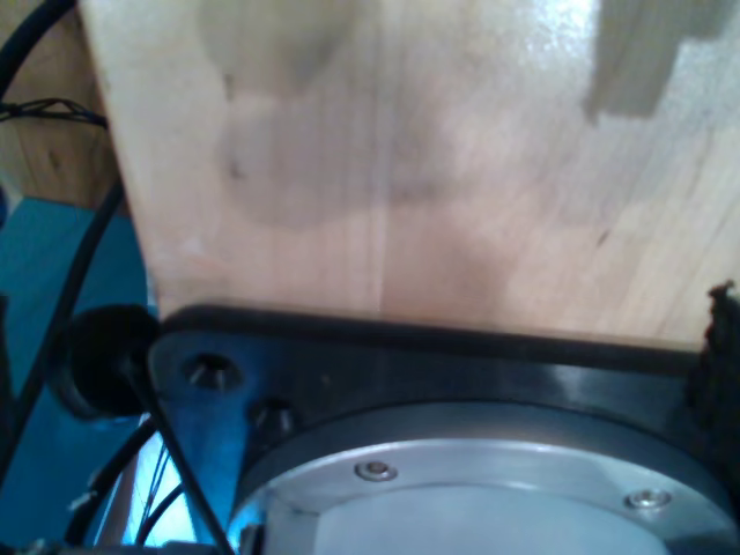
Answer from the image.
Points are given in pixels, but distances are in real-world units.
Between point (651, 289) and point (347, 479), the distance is 6.9 cm.
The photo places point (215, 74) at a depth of 10.0 cm.
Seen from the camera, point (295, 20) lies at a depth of 9.3 cm.
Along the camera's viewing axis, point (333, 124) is 10.4 cm out.
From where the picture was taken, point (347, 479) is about 14.3 cm away.
